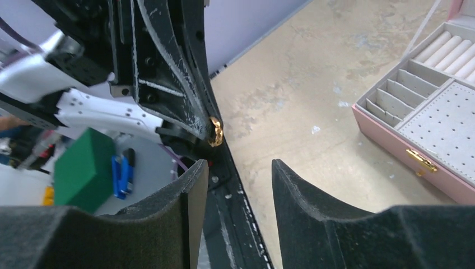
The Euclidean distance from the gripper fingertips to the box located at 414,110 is 28.1 cm.
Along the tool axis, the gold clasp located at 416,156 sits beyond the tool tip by 8.4 cm.
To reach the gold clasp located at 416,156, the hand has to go right.
